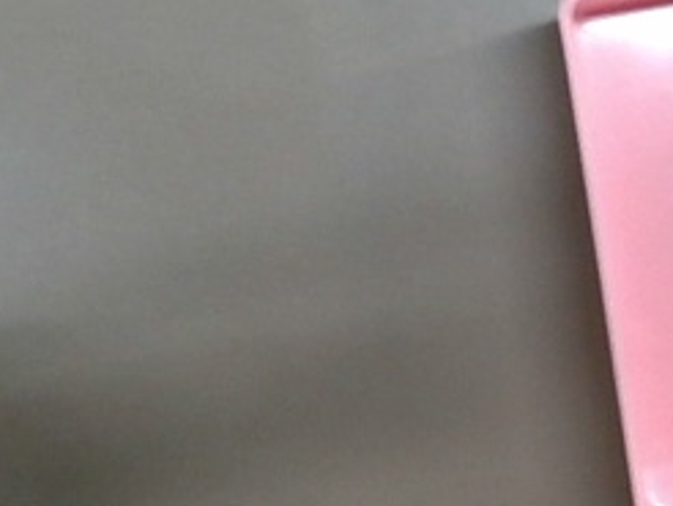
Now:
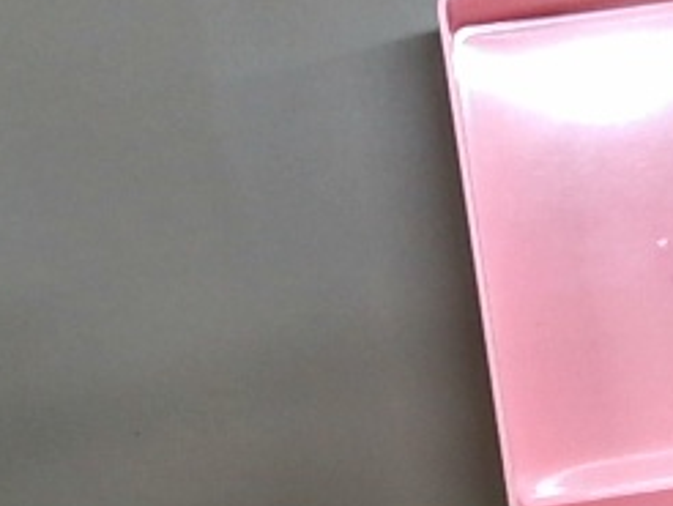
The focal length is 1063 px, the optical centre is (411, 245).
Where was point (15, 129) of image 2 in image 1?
[124, 138]
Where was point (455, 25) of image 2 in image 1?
[578, 17]
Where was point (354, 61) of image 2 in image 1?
[469, 57]
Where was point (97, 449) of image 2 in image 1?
[220, 455]
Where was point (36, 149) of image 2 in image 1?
[147, 157]
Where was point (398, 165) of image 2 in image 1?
[518, 165]
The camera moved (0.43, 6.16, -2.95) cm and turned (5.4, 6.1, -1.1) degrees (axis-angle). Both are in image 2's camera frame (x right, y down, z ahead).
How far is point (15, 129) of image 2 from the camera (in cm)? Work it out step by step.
Same point in image 1: (124, 138)
Lens distortion: small
Corrected for the turn = (124, 138) rotated by (-5.4, -6.1, 1.1) degrees = (2, 230)
Parallax in y = 230 - 129 = 101 px
Pixels from centre = 230 - 245 = -15 px
Depth = (focal length · move down - pixels from centre · move ahead) / parallax = (1063 · 6.16 - (-15) · (-2.95)) / 101 = (6548.08 - 44.25) / 101 = 6503.83 / 101 = 64.4 cm
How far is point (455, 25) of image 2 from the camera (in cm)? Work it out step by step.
Same point in image 1: (578, 17)
Lens distortion: small
Corrected for the turn = (578, 17) rotated by (-5.4, -6.1, 1.1) degrees = (465, 124)
Parallax in y = 124 - 25 = 99 px
Pixels from centre = 124 - 245 = -121 px
Depth = (focal length · move down - pixels from centre · move ahead) / parallax = (1063 · 6.16 - (-121) · (-2.95)) / 99 = (6548.08 - 356.95) / 99 = 6191.13 / 99 = 62.5 cm
